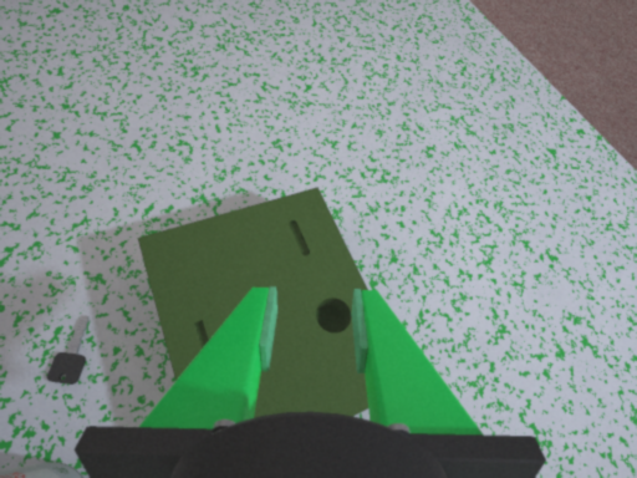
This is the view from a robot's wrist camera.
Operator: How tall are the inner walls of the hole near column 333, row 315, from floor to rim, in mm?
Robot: 18 mm.
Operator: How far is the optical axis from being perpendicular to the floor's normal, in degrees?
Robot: 63°.
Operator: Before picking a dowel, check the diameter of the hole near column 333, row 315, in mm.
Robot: 22 mm.
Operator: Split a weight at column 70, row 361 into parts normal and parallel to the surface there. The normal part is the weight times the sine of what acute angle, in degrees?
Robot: 90°.
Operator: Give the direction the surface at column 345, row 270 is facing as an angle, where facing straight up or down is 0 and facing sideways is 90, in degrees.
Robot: 0°.
